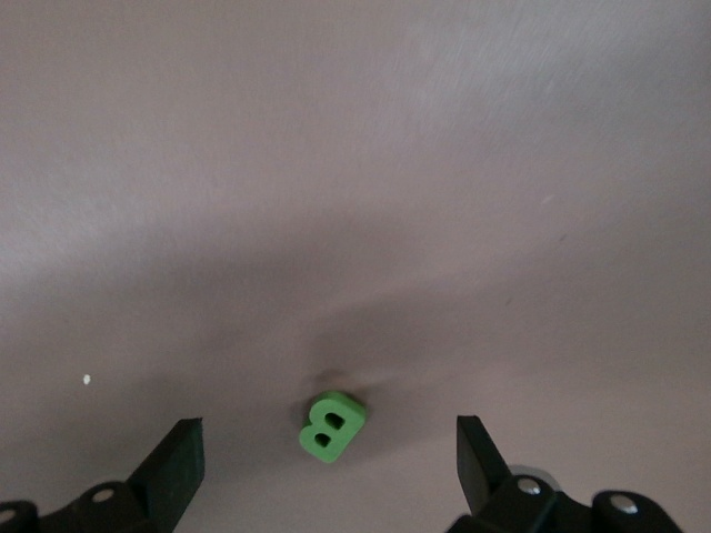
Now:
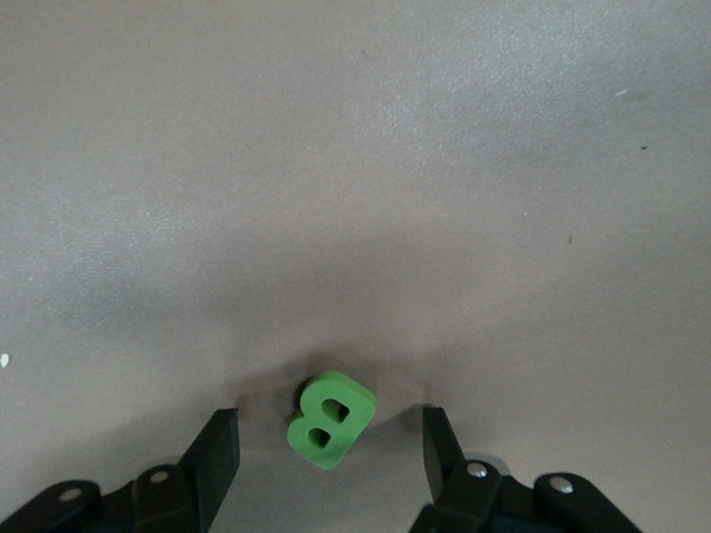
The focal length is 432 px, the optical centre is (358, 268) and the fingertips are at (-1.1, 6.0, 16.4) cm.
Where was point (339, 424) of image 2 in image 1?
[337, 431]
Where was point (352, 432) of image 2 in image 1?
[347, 436]
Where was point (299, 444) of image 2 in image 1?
[308, 445]
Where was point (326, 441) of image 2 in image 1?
[327, 442]
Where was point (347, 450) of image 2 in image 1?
[343, 448]
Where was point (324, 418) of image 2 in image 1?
[327, 426]
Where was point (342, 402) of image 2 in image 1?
[340, 415]
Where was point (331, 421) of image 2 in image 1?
[331, 428]
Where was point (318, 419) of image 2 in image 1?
[322, 427]
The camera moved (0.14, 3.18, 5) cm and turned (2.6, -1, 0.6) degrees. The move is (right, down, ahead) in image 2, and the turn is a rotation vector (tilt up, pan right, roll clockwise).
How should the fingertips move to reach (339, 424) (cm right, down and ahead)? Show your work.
In image 1: (337, 431)
Lens distortion: small
Without the rotation = (337, 431) rotated by (-2.6, 1, -0.6) degrees = (346, 454)
Shift in y = 454 − 424 = 30 px
Pixels from centre = 454 − 268 = 186 px
Depth = (focal length × move down − pixels from centre × move ahead) ÷ shift = (432 × 3.18 − 186 × 5) ÷ 30 = (1373.76 − 930) ÷ 30 = 443.76 ÷ 30 = 14.8 cm
Right of the camera = (x − centre x) × depth ÷ focal length = (339 − 358) × 14.8 ÷ 432 = -0.7 cm
Down from the camera = (y − centre y) × depth ÷ focal length = (424 − 268) × 14.8 ÷ 432 = 5.3 cm
From the fingertips = (right, down, depth) − fingertips = (-0.7, 5.3, 14.8) − (-1.1, 6.0, 16.4) = (0.4, -0.7, -1.6) cm
Would closing now pinch that exact spot? yes
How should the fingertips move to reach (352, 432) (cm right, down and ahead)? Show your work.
In image 1: (347, 436)
Lens distortion: small
Without the rotation = (347, 436) rotated by (-2.6, 1, -0.6) degrees = (356, 459)
Shift in y = 459 − 432 = 27 px
Pixels from centre = 459 − 268 = 191 px
Depth = (focal length × move down − pixels from centre × move ahead) ÷ shift = (432 × 3.18 − 191 × 5) ÷ 27 = (1373.76 − 955) ÷ 27 = 418.76 ÷ 27 = 15.5 cm
Right of the camera = (x − centre x) × depth ÷ focal length = (352 − 358) × 15.5 ÷ 432 = -0.2 cm
Down from the camera = (y − centre y) × depth ÷ focal length = (432 − 268) × 15.5 ÷ 432 = 5.9 cm
From the fingertips = (right, down, depth) − fingertips = (-0.2, 5.9, 15.5) − (-1.1, 6.0, 16.4) = (0.9, -0.1, -0.9) cm
Would closing now pinch that exact spot? yes
